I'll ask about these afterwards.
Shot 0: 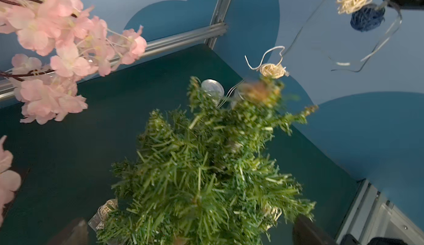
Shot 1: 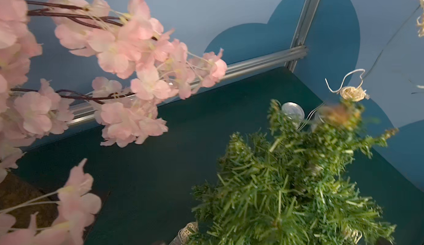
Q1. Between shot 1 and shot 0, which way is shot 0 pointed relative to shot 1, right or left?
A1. right

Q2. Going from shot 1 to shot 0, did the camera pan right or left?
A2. right

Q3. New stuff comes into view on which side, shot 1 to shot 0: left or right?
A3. right

